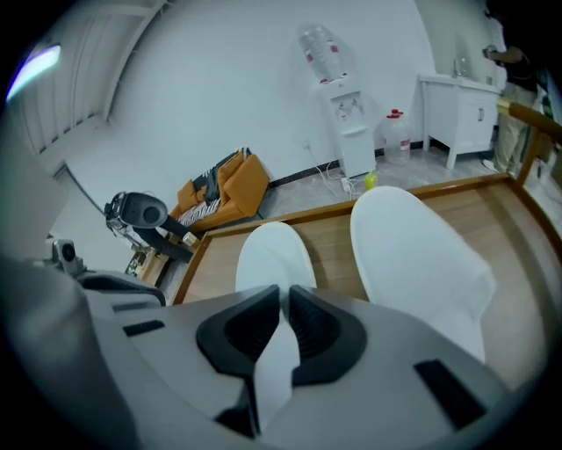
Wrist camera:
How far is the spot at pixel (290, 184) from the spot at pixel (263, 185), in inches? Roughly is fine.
Roughly 14 inches.
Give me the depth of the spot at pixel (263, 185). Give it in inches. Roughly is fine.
Looks like 60 inches.
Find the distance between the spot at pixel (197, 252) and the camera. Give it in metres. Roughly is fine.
It's roughly 0.24 metres from the lens.
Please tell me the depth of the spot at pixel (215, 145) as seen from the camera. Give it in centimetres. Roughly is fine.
It's 138 centimetres away.
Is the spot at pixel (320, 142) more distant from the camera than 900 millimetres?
yep
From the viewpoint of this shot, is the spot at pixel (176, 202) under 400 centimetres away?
yep
